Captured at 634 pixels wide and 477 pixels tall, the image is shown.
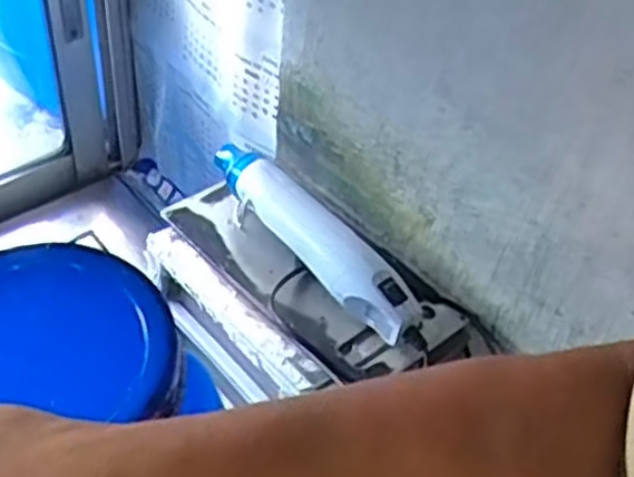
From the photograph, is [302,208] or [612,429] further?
[302,208]

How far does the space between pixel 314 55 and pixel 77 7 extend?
15.24 inches

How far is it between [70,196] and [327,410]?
785 millimetres

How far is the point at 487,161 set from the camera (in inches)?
21.34

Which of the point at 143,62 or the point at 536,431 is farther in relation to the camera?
the point at 143,62

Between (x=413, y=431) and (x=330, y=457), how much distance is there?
34 millimetres

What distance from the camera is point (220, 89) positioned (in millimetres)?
818

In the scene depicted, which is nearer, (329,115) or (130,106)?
(329,115)

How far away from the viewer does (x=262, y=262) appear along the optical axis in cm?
65.1

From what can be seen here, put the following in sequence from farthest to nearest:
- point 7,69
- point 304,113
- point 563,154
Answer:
point 7,69 → point 304,113 → point 563,154

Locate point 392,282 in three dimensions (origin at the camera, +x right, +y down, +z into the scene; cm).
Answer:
(5.4, 3.2, 59.0)

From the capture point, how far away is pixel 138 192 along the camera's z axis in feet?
3.417

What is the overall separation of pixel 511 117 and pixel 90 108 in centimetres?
63.9

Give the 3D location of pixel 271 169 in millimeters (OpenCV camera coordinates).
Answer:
(-36, -54, 646)

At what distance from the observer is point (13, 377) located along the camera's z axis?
0.352 m

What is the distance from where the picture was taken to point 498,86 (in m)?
0.504

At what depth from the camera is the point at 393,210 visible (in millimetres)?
644

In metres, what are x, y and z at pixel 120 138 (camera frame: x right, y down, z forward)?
(-0.249, -0.127, 1.039)

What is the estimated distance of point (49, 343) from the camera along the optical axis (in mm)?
361

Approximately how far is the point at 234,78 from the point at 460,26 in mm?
326

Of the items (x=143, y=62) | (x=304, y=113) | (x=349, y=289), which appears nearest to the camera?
(x=349, y=289)

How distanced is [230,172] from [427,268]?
178 millimetres

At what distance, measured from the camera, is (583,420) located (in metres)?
0.308
